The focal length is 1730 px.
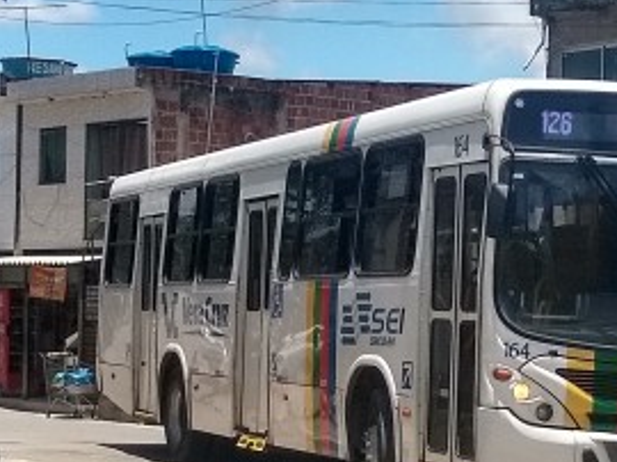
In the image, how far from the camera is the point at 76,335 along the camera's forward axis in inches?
1384

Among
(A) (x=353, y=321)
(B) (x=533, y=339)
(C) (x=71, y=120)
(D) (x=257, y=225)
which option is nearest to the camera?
(B) (x=533, y=339)

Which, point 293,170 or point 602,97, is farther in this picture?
point 293,170

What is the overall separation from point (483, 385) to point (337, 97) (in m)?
26.7

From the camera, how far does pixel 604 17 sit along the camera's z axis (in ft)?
95.6

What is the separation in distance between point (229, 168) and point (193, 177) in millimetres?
1355

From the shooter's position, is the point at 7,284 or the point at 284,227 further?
the point at 7,284

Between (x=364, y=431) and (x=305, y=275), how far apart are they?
1.99 metres

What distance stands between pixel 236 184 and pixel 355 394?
4190mm

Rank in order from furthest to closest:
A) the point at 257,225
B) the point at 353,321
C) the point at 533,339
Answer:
the point at 257,225 > the point at 353,321 > the point at 533,339

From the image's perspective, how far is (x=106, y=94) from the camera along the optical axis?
123 feet

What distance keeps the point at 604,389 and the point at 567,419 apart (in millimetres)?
353

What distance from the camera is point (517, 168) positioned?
42.0ft

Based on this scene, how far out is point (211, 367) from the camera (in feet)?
63.1

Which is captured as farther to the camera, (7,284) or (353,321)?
(7,284)

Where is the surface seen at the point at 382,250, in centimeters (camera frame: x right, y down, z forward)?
(64, 17, 1492)

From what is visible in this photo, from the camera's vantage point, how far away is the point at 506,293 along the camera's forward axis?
41.7 ft

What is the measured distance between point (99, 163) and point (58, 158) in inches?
63.7

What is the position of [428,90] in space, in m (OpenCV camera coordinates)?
(2.68, -3.14, 38.85)

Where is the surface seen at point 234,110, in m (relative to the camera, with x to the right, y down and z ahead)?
(-1.57, -2.55, 37.43)

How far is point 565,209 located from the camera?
1282 cm

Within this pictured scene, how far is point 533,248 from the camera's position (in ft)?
41.7

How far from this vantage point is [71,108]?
38.5m
